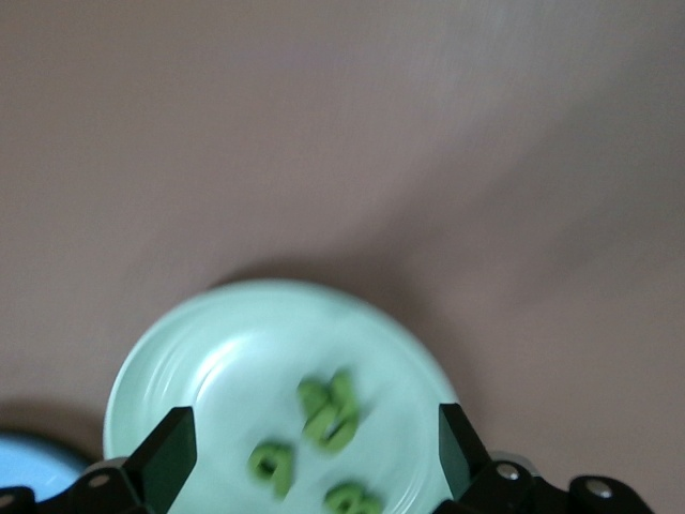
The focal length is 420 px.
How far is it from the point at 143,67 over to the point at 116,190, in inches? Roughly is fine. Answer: Estimated: 3in.
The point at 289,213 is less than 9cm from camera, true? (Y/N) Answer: N
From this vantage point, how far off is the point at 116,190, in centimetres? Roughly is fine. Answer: Estimated at 24cm.
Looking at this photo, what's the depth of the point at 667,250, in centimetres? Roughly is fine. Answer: Its depth is about 22cm.
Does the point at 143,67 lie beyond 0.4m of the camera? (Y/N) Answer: N
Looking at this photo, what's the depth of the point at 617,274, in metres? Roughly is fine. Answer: Looks like 0.22m.
